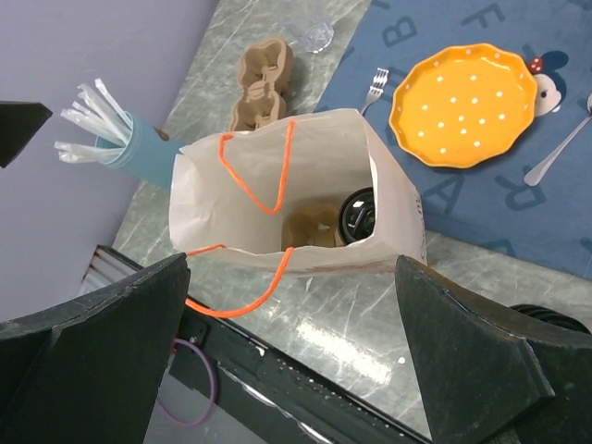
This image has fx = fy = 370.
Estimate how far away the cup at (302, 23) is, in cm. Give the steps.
Actual size ≈ 8.0 cm
Opposite edges: (287, 29), (328, 16)
Size in pixels = √((328 − 287)² + (29 − 16)²) = 43 px
Distance = focal length × actual size ÷ size in pixels = 370 × 8.0 ÷ 43 = 68.8 cm
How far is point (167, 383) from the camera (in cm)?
66.0
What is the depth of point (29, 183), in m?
0.70
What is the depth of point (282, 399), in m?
0.56
